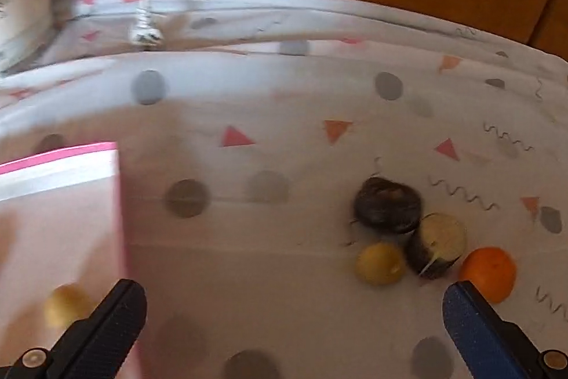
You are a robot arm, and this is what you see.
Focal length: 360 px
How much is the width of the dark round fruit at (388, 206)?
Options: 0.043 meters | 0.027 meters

0.043 meters

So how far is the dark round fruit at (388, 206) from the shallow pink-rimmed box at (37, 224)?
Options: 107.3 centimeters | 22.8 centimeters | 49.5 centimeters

22.8 centimeters

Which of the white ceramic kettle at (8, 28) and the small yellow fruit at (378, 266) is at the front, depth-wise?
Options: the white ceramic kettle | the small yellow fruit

the small yellow fruit

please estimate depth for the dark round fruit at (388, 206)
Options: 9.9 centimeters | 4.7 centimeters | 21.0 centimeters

21.0 centimeters

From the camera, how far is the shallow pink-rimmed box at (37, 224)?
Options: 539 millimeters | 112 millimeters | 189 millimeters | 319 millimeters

189 millimeters

